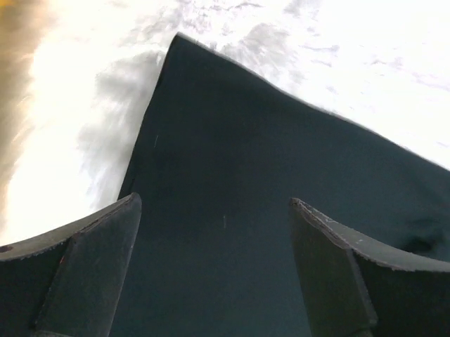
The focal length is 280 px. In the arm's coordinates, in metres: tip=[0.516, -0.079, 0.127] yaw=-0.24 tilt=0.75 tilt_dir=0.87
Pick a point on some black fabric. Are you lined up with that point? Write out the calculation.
Black fabric: pixel (227, 147)
Going straight down, the gripper lands at: (173, 166)
Error right in the picture ≈ 0.050 m
Error up in the picture ≈ 0.015 m
Picture right, in the arm's axes = (cos(yaw), sin(yaw)) = (cos(-0.24), sin(-0.24)) = (0.971, -0.238)
Picture up, in the arm's axes = (-sin(yaw), cos(yaw)) = (0.238, 0.971)
Move = error right · picture right + error up · picture up = 0.050 · (0.971, -0.238) + 0.015 · (0.238, 0.971) = (0.052, 0.003) m
Goal = tip + move = (0.516, -0.079) + (0.052, 0.003) = (0.568, -0.076) m
Length of the move = √(0.052² + 0.003²) = 0.052 m
Lined up (within 0.02 m)? 0.052 ≥ 0.02, so no
